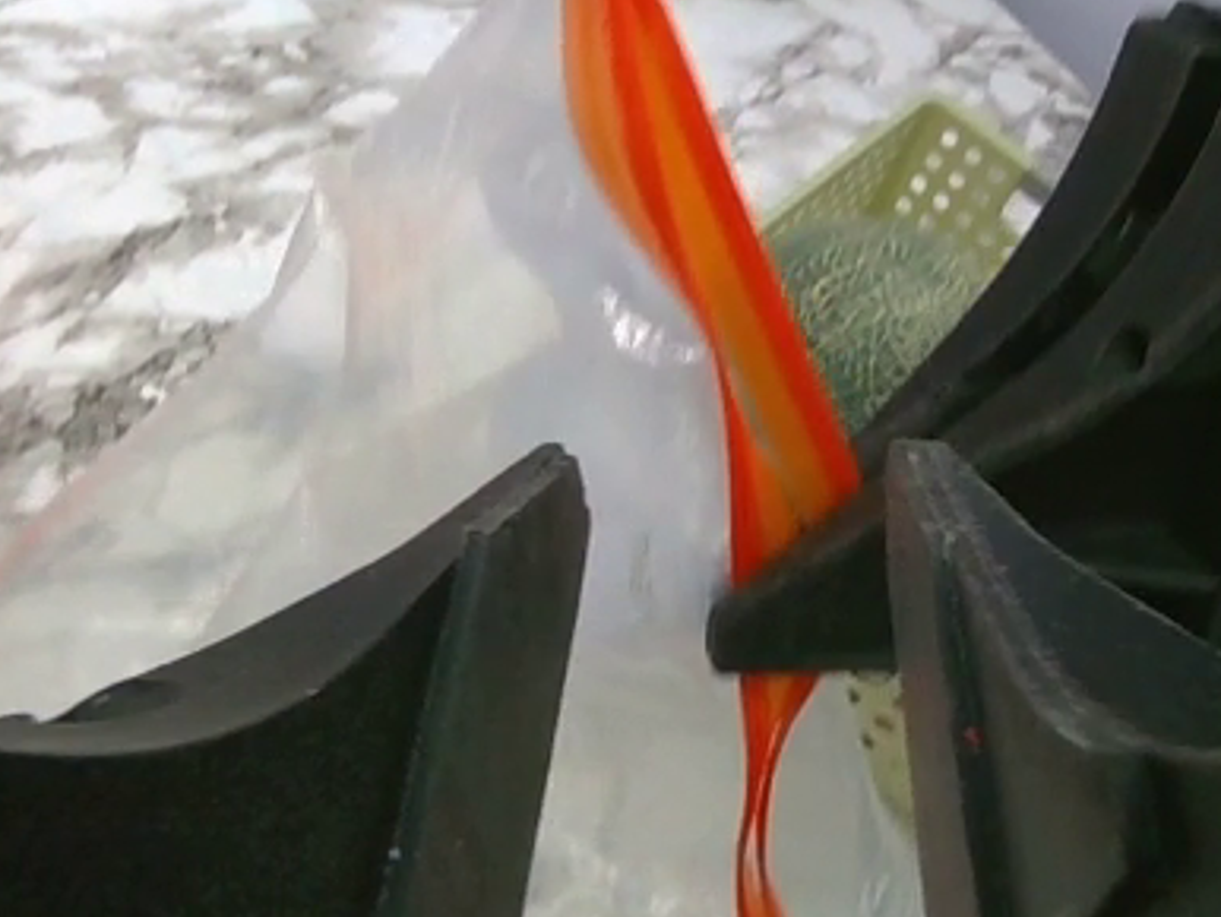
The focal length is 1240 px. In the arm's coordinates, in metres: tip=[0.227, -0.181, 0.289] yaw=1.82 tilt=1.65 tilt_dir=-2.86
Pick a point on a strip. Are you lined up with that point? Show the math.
Strip: at (675, 140)
Going straight down, the gripper lands: below the picture
Gap right in the picture ≈ -0.012 m
Gap up in the picture ≈ 0.050 m
Picture right, in the arm's axes = (cos(yaw), sin(yaw)) = (cos(1.82), sin(1.82)) = (-0.247, 0.969)
Picture up, in the arm's axes = (-sin(yaw), cos(yaw)) = (-0.969, -0.247)
Move = gap right × picture right + gap up × picture up = -0.012 × (-0.247, 0.969) + 0.050 × (-0.969, -0.247) = (-0.045, -0.024) m
New position = tip + move = (0.227, -0.181) + (-0.045, -0.024) = (0.182, -0.205) m
Distance to move = √((-0.045)² + (-0.024)²) = 0.051 m
Lined up (within 0.02 m)? 0.051 ≥ 0.02, so no
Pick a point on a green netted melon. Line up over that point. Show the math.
Green netted melon: at (861, 292)
Going straight down, the gripper lands: below the picture
Gap right in the picture ≈ 0.106 m
Gap up in the picture ≈ 0.221 m
Picture right, in the arm's axes = (cos(yaw), sin(yaw)) = (cos(1.82), sin(1.82)) = (-0.247, 0.969)
Picture up, in the arm's axes = (-sin(yaw), cos(yaw)) = (-0.969, -0.247)
Move = gap right × picture right + gap up × picture up = 0.106 × (-0.247, 0.969) + 0.221 × (-0.969, -0.247) = (-0.240, 0.048) m
New position = tip + move = (0.227, -0.181) + (-0.240, 0.048) = (-0.013, -0.133) m
Distance to move = √((-0.240)² + 0.048²) = 0.245 m
Lined up before the move (within 0.02 m)? 0.245 ≥ 0.02, so no
